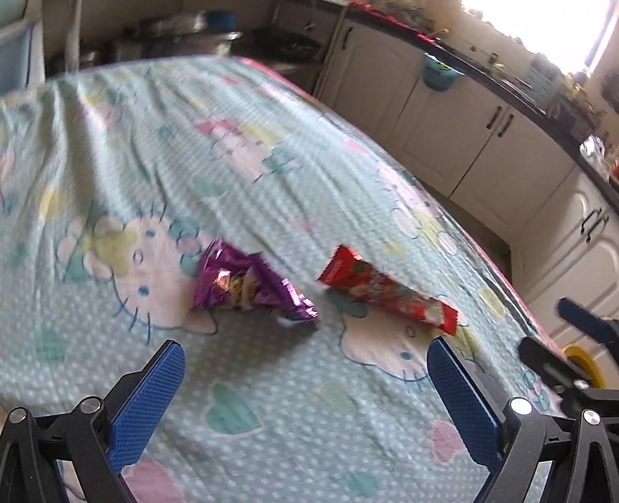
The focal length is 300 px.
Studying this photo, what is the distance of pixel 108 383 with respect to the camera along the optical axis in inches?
4.65

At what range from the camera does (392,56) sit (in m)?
1.11

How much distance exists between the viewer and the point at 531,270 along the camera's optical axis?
39.72 inches

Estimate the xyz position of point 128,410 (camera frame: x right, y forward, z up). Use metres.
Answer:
(-0.050, 0.062, -0.043)

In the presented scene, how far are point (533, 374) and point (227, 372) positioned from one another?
0.28 meters

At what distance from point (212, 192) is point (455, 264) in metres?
0.23

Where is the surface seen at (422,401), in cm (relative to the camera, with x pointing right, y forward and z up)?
(7.6, 17.0, -9.9)

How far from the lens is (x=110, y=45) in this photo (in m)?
0.57

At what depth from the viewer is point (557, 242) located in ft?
2.92

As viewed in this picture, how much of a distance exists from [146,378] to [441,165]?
4.910 feet

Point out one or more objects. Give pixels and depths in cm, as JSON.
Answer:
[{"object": "pale blue cartoon-print tablecloth", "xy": [156, 159], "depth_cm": 23.4}, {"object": "crumpled purple wrapper", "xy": [249, 288], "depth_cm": 16.7}, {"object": "long red wrapper", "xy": [387, 291], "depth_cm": 20.0}]

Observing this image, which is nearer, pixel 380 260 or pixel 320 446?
pixel 320 446

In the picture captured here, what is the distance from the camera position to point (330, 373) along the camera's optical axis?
16.6 cm

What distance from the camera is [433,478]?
135 millimetres

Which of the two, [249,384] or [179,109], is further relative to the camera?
[179,109]

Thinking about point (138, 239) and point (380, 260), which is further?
point (380, 260)

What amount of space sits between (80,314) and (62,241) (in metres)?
0.06

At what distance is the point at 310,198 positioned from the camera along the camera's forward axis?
0.833 feet
